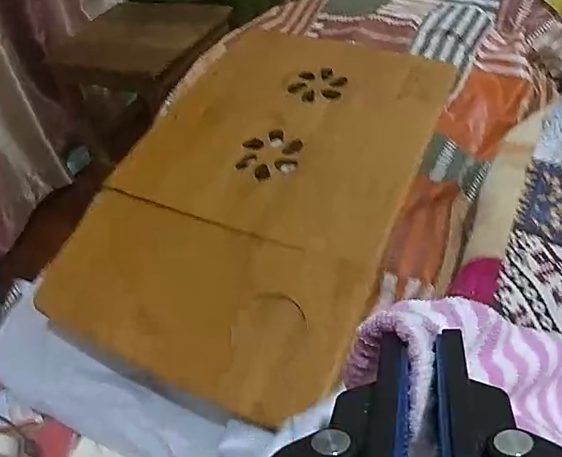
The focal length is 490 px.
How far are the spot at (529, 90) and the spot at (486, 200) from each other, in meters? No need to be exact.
~0.34 m

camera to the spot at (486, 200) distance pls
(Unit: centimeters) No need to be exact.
~47 cm

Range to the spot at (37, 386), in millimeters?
~496 mm

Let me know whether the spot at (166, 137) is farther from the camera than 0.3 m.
Yep

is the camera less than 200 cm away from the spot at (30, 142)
Yep

